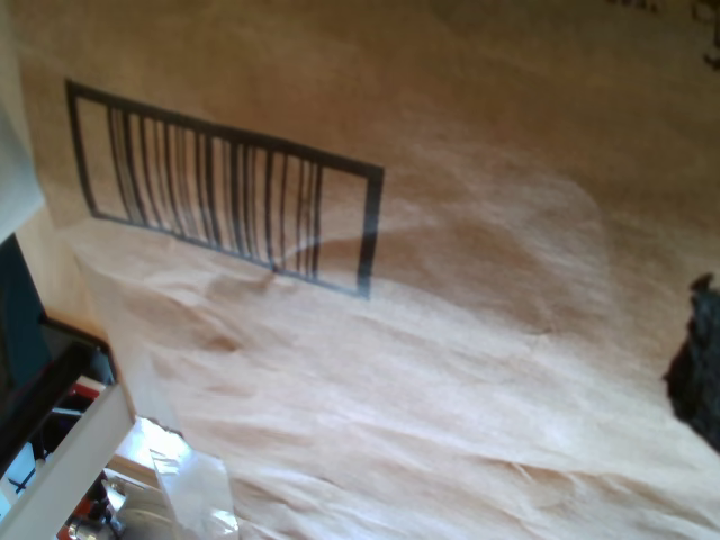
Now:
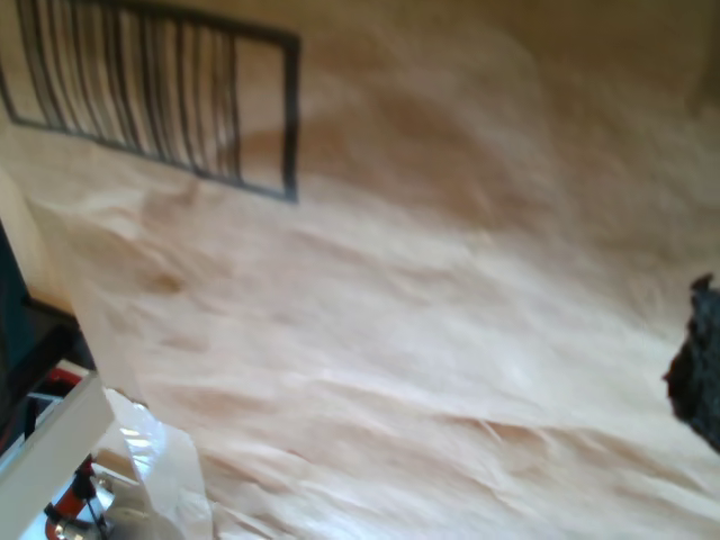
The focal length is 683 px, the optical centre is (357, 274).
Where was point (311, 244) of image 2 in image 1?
[374, 328]
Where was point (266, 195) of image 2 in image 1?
[339, 291]
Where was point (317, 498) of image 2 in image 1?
[346, 520]
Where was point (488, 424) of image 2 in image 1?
[521, 466]
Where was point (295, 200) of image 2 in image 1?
[366, 297]
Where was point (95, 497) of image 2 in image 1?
[105, 499]
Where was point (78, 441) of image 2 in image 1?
[97, 454]
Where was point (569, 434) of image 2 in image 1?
[596, 478]
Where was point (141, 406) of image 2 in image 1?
[175, 435]
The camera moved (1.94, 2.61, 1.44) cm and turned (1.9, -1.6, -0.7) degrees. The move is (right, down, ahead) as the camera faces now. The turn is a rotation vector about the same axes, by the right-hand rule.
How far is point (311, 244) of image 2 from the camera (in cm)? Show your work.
Same point in image 1: (374, 328)
Lens distortion: small
Without the rotation = (374, 328) rotated by (-1.9, 1.6, 0.7) degrees = (392, 351)
Shift in y = 351 − 244 = 107 px
Pixels from centre = 351 − 274 = 77 px
Depth = (focal length × move down − pixels from centre × move ahead) ÷ shift = (683 × 2.61 − 77 × 1.44) ÷ 107 = (1782.63 − 110.88) ÷ 107 = 1671.75 ÷ 107 = 15.6 cm
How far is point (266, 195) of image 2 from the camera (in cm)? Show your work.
Same point in image 1: (339, 291)
Lens distortion: small
Without the rotation = (339, 291) rotated by (-1.9, 1.6, 0.7) degrees = (358, 314)
Shift in y = 314 − 195 = 119 px
Pixels from centre = 314 − 274 = 40 px
Depth = (focal length × move down − pixels from centre × move ahead) ÷ shift = (683 × 2.61 − 40 × 1.44) ÷ 119 = (1782.63 − 57.6) ÷ 119 = 1725.03 ÷ 119 = 14.5 cm
